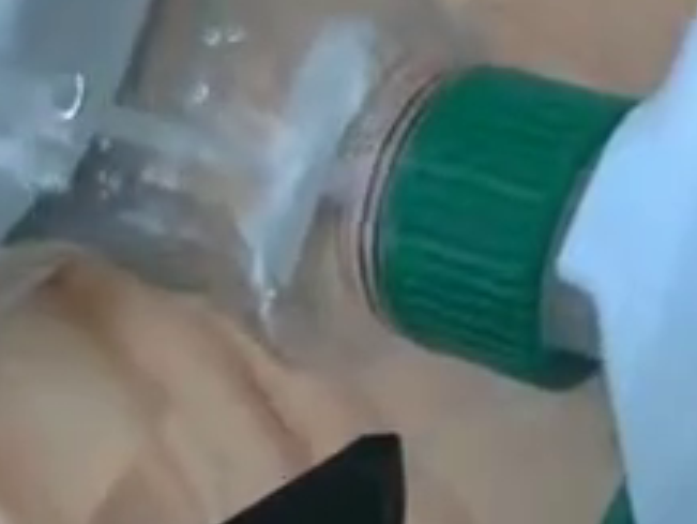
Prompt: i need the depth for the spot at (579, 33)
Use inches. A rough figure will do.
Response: 5

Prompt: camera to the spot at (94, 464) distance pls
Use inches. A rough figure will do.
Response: 7

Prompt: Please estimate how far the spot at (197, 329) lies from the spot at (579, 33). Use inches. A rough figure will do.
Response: 3

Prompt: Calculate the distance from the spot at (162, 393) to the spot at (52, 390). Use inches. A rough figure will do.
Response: 1

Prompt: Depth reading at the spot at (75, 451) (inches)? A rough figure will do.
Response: 7

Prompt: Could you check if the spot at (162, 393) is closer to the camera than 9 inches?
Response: yes

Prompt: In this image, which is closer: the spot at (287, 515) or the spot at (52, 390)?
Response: spot at (287, 515)

